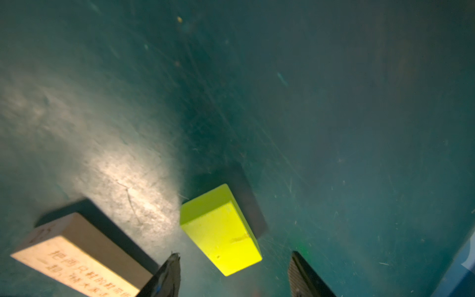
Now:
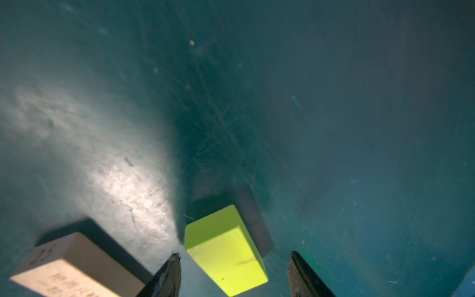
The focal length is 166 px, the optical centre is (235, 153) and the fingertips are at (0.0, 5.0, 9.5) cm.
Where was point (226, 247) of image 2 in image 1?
[220, 224]
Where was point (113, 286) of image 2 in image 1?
[112, 265]
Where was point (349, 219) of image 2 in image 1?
[339, 199]
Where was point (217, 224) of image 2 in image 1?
[211, 202]
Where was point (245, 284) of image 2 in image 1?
[240, 263]
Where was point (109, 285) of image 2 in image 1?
[108, 264]
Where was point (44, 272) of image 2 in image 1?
[44, 250]
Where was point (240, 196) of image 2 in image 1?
[232, 175]
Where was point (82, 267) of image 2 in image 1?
[80, 245]
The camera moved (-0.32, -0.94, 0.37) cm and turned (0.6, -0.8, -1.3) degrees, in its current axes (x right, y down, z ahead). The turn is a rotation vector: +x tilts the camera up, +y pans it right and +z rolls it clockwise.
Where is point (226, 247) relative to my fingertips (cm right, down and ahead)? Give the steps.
Match in image 1: (220, 224)
Lens distortion: small
Corrected for the turn = (220, 224) rotated by (-0.6, 0.8, 1.3) degrees = (221, 226)
Shift in y = 226 - 247 = -21 px
Pixels from centre = 226 - 153 = 73 px
Depth = (focal length · move down - pixels from centre · move ahead) / shift = (166 · (-0.94) - 73 · 0.37) / (-21) = (-156.04 - 27.01) / (-21) = -183.05 / (-21) = 8.7 cm
Right of the camera ≈ -0.5 cm
Down from the camera ≈ 4.6 cm
Offset = (right, down, depth) - fingertips = (-0.5, 4.6, 8.7) - (0.0, 5.0, 9.5) = (-0.5, -0.4, -0.8) cm
Would closing now pinch that exact spot? yes
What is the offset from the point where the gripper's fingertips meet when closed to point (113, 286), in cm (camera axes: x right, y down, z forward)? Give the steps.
Match in image 1: (112, 265)
Lens distortion: small
Corrected for the turn = (112, 265) rotated by (-0.6, 0.8, 1.3) degrees = (112, 264)
Shift in y = 264 - 286 = -22 px
Pixels from centre = 264 - 153 = 111 px
Depth = (focal length · move down - pixels from centre · move ahead) / shift = (166 · (-0.94) - 111 · 0.37) / (-22) = (-156.04 - 41.07) / (-22) = -197.11 / (-22) = 9.0 cm
Right of the camera ≈ -6.6 cm
Down from the camera ≈ 6.7 cm
Offset = (right, down, depth) - fingertips = (-6.6, 6.7, 9.0) - (0.0, 5.0, 9.5) = (-6.6, 1.7, -0.5) cm
Would closing now pinch that exact spot? no
